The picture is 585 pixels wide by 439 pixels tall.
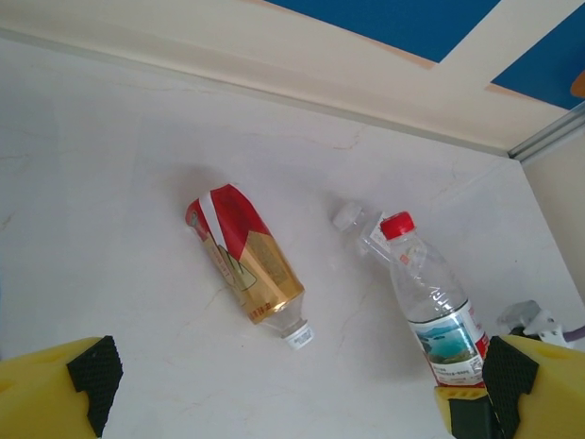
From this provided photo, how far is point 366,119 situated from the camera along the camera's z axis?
2.160 feet

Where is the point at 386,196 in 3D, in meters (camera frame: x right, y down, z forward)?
(0.147, -0.036, 0.583)

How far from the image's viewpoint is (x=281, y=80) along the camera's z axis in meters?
0.57

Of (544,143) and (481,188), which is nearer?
(481,188)

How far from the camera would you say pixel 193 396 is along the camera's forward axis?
346mm

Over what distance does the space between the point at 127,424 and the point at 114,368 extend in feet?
0.91

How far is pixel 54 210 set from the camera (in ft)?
1.19

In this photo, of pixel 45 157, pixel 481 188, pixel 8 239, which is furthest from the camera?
pixel 481 188

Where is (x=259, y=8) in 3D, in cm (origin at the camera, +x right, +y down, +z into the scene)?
(-4.1, -26.4, 46.0)

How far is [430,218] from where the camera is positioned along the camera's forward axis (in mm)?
607

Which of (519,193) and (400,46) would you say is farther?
(519,193)

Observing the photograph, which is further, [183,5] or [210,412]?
[183,5]

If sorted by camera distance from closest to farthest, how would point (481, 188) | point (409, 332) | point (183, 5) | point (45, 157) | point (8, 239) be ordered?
point (8, 239) → point (45, 157) → point (183, 5) → point (409, 332) → point (481, 188)

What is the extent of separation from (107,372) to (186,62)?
0.51 m

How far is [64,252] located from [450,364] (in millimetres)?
383

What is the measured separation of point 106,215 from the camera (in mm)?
383

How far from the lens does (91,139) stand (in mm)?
412

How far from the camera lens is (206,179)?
17.86 inches

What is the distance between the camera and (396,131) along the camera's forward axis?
0.67m

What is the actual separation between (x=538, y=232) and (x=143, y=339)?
74.5 centimetres

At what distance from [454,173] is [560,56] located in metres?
0.25

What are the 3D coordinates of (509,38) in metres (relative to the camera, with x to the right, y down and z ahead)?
(0.328, -0.275, 0.554)

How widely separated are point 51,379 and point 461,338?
13.80 inches
